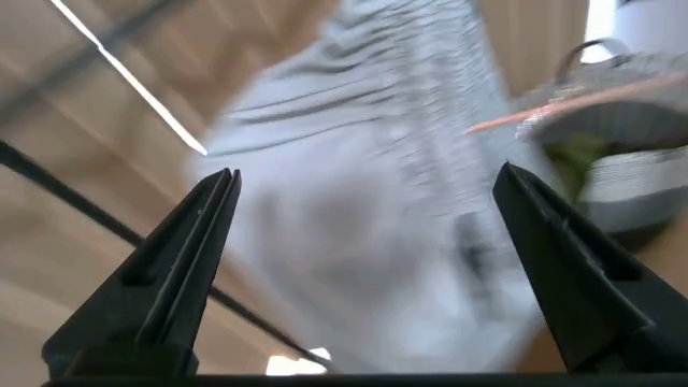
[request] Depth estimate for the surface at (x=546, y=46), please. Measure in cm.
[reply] Approximately 126.6 cm.
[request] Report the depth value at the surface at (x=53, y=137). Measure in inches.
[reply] It's 23.2 in away.
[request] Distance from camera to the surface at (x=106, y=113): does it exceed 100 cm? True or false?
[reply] False
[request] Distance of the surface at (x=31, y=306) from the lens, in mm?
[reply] Depth: 673 mm.
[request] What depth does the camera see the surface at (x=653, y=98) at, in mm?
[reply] 958 mm.
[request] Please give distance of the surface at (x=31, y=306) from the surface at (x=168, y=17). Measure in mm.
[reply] Straight line: 608 mm.
